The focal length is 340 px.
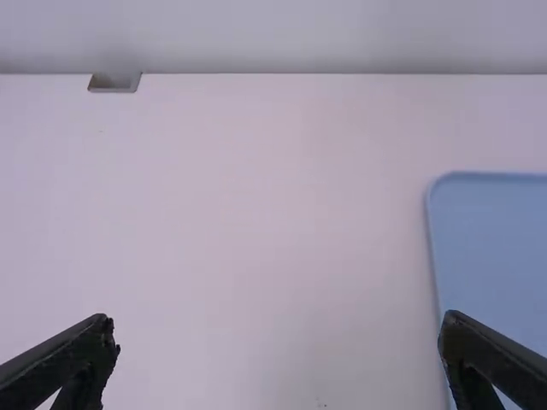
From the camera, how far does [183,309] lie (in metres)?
0.293

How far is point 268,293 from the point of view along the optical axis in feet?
0.967

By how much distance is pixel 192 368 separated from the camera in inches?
10.75

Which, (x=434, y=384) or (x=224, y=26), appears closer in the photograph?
(x=434, y=384)

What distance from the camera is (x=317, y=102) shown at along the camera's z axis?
38.2cm

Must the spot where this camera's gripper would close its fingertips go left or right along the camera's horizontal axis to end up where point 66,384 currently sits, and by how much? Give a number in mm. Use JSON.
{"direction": "left", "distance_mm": 53}

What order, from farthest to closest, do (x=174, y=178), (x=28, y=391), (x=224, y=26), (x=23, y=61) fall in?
(x=23, y=61) > (x=224, y=26) > (x=174, y=178) > (x=28, y=391)

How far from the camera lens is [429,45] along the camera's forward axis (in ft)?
1.248

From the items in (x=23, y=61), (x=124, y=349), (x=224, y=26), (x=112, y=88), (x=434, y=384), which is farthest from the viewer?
(x=23, y=61)

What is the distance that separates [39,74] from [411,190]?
50.7 centimetres

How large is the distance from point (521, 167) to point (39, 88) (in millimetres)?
560

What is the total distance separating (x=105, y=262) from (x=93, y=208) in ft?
0.204

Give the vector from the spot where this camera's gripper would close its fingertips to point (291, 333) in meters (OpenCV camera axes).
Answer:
(0.013, 0.069, 0.185)

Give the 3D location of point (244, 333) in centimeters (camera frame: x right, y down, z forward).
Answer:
(-2.6, 10.5, 28.2)

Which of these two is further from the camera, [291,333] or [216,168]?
[216,168]

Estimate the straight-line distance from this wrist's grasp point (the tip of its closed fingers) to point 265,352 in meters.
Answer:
0.199

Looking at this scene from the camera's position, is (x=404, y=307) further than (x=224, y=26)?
No

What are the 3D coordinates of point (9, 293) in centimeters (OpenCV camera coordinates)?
(-24.6, 7.8, 30.8)

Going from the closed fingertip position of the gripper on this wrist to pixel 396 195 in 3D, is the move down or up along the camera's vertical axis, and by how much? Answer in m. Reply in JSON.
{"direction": "up", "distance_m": 0.048}

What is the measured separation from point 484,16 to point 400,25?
83 millimetres

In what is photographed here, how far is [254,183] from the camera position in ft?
1.121

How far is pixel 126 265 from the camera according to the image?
313 mm

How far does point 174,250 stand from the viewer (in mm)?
316

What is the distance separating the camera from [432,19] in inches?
13.88

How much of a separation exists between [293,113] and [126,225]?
0.700 ft

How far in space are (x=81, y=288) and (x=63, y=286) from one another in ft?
0.058

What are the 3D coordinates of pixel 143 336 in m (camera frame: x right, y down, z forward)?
(-0.113, 0.110, 0.286)
